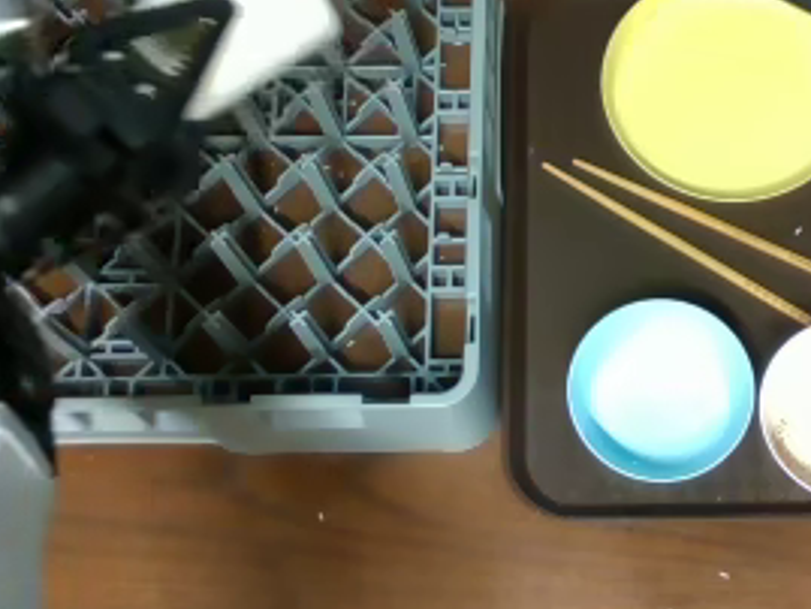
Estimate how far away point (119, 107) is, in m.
0.612
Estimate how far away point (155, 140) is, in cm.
61.4
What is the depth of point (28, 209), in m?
0.621
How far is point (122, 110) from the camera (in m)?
0.612
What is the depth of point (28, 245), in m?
0.626
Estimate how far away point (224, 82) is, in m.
0.707
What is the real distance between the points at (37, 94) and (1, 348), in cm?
11.3
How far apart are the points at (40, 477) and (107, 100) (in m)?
0.167
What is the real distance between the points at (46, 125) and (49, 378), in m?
0.112
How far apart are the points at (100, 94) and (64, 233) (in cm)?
7.2
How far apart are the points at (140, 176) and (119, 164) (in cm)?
2.5
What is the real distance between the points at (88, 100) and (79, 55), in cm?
2.1
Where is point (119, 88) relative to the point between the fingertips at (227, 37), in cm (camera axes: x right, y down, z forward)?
-3.4, 3.2, -5.9
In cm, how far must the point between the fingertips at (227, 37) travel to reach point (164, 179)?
7.8
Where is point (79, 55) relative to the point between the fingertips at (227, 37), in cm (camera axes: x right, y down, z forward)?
-4.8, 1.9, -7.0
